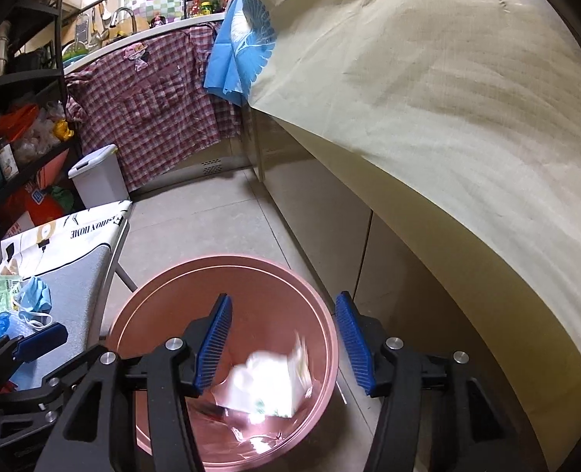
Behind the point at (375, 110), at a greater camera distance, sits the pink plastic basin seen at (314, 297), by 133mm.
Going straight from the pink plastic basin seen at (314, 297) to the point at (375, 110) covers 184mm.
The distance between the lens and the point at (103, 284) is 214mm.
Measured point to point, the white lidded bin seen at (98, 173) and the point at (398, 247) are 1027mm apart.
